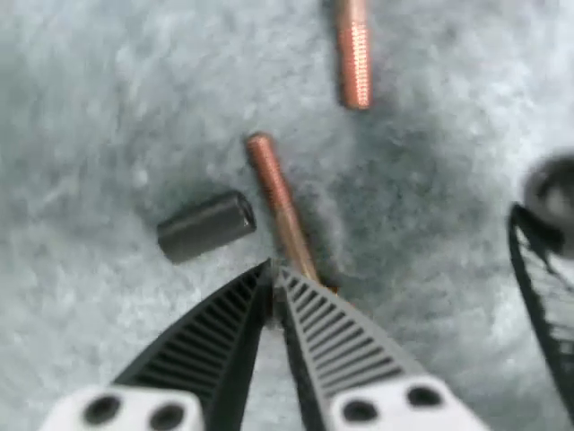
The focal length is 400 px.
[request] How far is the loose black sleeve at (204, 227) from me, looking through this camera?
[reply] 149 mm.
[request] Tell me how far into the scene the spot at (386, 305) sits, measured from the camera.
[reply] 167 mm.
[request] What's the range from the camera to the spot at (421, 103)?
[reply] 144 mm.
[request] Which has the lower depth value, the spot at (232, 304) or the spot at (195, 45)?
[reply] The spot at (232, 304).
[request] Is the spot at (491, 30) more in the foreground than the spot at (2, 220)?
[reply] Yes.
